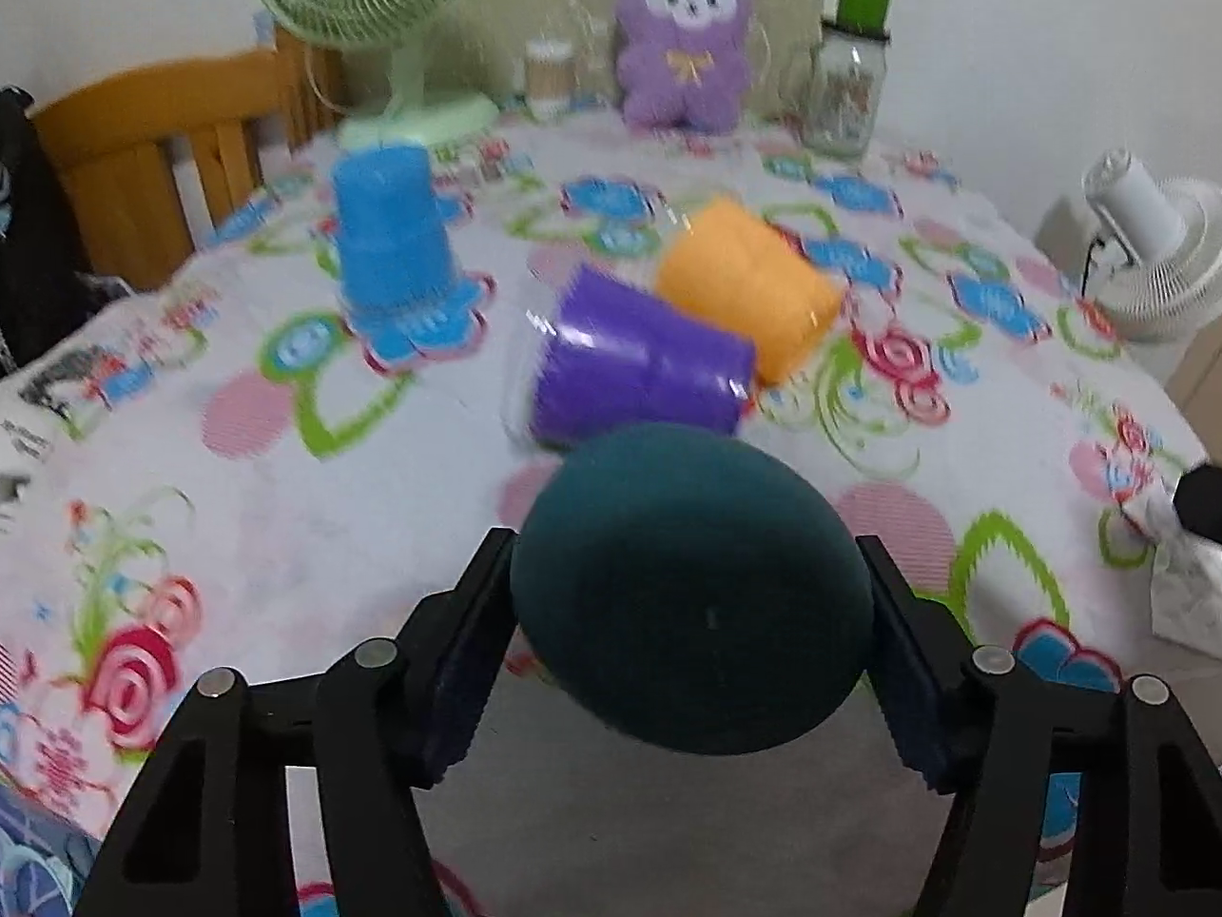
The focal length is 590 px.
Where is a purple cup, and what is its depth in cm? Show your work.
Position in the image: (641, 364)
Edge pixels: (540, 355), (756, 357)
Size in pixels = sqrt((756 - 540)^2 + (357 - 355)^2) = 216 px
Physical size ≈ 7.6 cm
Distance = focal length * physical size / size in pixels = 590 * 7.6 / 216 = 20.8 cm
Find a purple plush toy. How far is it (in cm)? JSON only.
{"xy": [682, 35], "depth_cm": 49.7}
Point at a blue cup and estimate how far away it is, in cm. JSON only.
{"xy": [388, 226], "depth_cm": 25.6}
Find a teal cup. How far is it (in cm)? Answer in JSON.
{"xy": [689, 590], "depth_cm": 8.4}
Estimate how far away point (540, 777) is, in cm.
13.7
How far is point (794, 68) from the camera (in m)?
0.615
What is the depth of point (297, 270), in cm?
31.2
